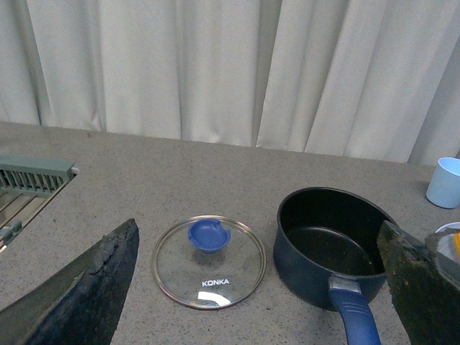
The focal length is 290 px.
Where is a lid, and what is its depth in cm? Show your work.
Location: (208, 262)
Edge pixels: (152, 263), (266, 263)
Apparent size = 266 - 152 = 114 px
Real size ~ 16.6 cm
Depth = focal length * real size / apparent size = 290 * 16.6 / 114 = 42.2 cm
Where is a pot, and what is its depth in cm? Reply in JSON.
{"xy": [306, 262], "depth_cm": 33.0}
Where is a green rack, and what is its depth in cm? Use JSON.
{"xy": [32, 176], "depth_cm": 61.6}
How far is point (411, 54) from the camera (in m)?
0.585
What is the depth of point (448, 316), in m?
0.071
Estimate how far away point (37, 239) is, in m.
0.438
